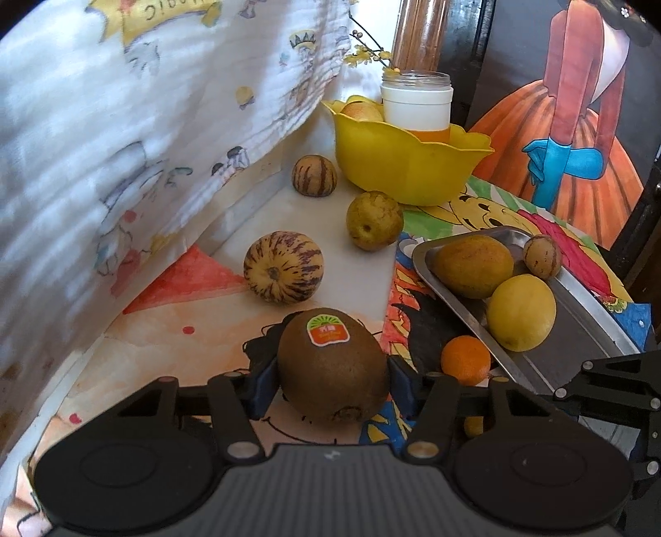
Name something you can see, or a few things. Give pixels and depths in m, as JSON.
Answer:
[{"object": "kiwi", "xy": [332, 365], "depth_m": 0.122}]

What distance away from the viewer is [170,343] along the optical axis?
0.17m

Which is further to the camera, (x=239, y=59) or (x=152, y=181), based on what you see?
(x=239, y=59)

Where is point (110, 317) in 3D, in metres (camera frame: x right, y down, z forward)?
(-0.113, 0.016, 0.126)

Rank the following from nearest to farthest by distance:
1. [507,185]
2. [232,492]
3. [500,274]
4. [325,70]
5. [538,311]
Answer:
[232,492] → [538,311] → [500,274] → [325,70] → [507,185]

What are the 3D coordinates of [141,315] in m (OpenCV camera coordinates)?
(-0.121, 0.018, 0.165)

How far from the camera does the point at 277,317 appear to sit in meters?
0.20

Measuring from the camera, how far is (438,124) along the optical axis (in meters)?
0.29

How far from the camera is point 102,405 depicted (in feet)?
0.41

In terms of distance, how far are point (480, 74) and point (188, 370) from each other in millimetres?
751

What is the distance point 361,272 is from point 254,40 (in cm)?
19.9

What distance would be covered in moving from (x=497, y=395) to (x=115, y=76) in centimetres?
15.1

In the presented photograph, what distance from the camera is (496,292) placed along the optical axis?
20.5cm

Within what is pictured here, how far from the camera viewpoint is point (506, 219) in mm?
395

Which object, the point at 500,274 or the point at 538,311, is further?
the point at 500,274

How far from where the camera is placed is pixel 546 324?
182 millimetres

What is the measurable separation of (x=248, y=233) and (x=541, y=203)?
76.0cm

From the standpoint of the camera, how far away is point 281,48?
177 mm
